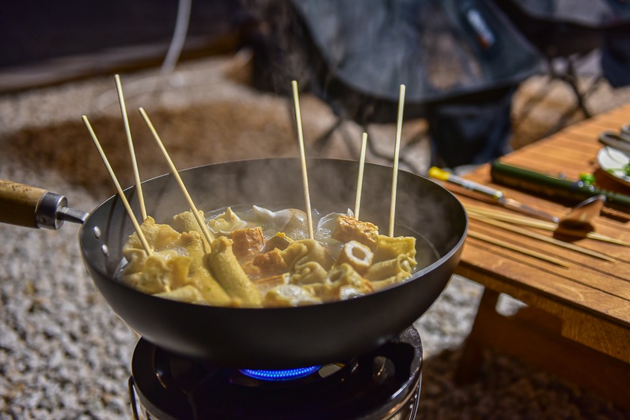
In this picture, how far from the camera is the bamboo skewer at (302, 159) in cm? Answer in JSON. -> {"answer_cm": 60.3}
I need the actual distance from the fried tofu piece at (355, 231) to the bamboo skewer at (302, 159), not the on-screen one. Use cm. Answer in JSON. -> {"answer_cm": 7.5}
